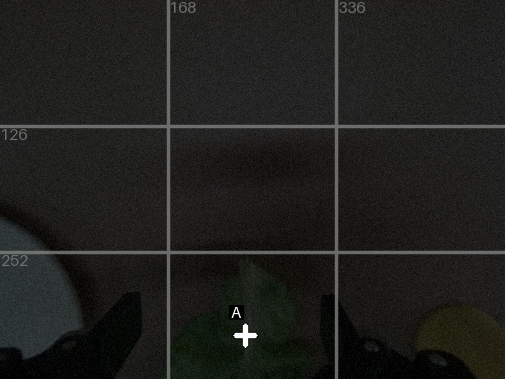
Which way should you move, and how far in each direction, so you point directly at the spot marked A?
0.5 centimeters right / 6.2 centimeters down
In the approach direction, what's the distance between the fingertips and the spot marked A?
6.7 centimeters
